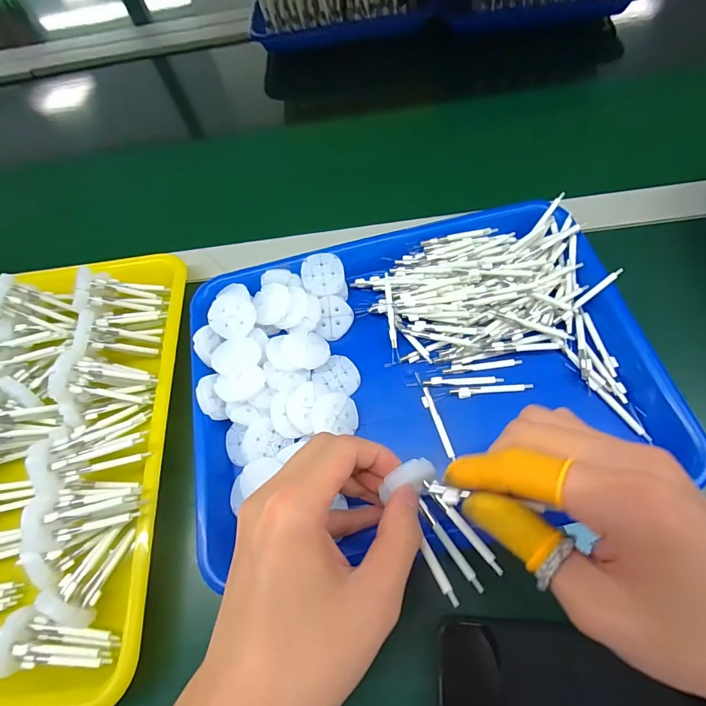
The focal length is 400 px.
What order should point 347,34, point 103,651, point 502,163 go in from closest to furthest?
point 103,651 < point 347,34 < point 502,163

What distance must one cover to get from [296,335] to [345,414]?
0.07m

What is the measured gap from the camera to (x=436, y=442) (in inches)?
11.24

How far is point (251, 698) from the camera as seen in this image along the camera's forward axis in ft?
0.51

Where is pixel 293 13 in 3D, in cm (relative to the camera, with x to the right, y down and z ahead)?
(-7.3, -41.7, 48.8)

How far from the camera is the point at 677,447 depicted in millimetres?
259

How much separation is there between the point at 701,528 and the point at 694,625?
0.03 m

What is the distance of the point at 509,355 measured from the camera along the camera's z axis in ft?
1.00

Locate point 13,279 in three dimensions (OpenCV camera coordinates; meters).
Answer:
(-0.277, -0.060, 0.324)

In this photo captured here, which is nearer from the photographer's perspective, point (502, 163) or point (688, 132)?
point (502, 163)

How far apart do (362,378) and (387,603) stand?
6.36 inches

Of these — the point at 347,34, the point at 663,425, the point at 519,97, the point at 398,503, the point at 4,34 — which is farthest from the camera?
the point at 4,34

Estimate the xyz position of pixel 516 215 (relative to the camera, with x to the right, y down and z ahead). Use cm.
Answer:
(14.1, -11.9, 34.3)

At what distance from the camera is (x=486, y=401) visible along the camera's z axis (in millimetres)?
293

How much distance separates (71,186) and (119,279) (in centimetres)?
81.9

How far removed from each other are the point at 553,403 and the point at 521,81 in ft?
1.80

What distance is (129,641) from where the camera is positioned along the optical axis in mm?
235

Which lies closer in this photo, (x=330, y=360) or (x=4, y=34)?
(x=330, y=360)

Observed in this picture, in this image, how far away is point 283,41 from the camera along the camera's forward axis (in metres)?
0.51

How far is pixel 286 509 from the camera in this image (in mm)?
171

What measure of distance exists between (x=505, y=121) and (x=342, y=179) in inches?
12.92

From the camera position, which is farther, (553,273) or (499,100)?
(499,100)

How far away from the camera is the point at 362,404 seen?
0.994 feet
